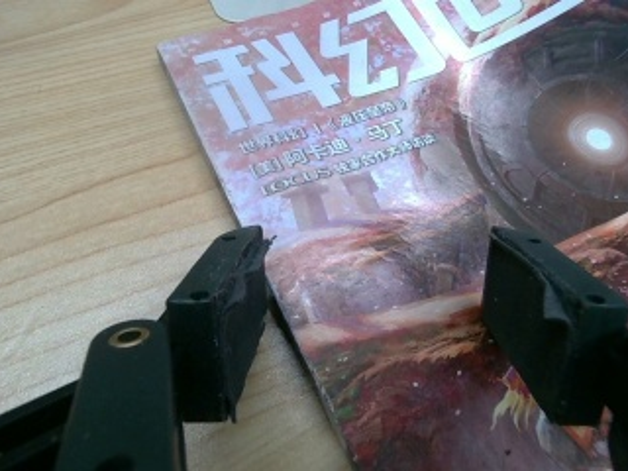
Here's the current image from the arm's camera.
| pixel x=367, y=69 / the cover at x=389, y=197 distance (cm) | 6.5 |
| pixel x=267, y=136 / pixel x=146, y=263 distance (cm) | 4.9 |
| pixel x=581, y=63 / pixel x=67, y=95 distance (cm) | 18.6 |
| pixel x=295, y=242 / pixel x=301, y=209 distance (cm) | 1.1 |
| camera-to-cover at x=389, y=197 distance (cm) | 11.6 |
